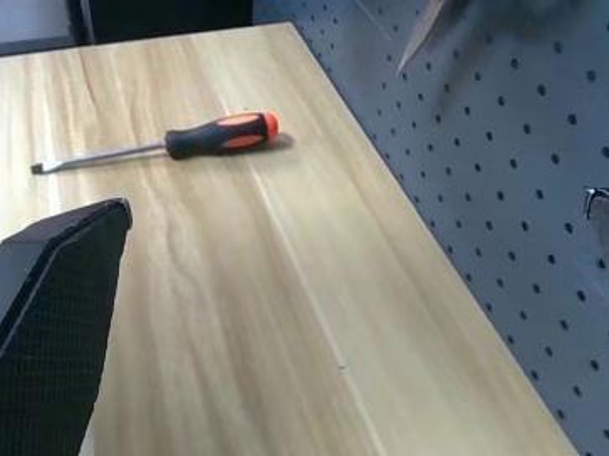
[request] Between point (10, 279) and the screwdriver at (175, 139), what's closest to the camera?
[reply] Point (10, 279).
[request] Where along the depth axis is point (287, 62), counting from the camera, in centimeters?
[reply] 59.0 centimeters.
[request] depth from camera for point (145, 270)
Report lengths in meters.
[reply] Somewhere near 0.417 meters.
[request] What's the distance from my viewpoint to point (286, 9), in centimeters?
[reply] The depth is 68.2 centimeters.
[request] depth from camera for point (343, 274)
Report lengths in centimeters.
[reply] Somewhere near 42.7 centimeters.
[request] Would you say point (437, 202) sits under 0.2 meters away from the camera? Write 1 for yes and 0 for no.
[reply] 0
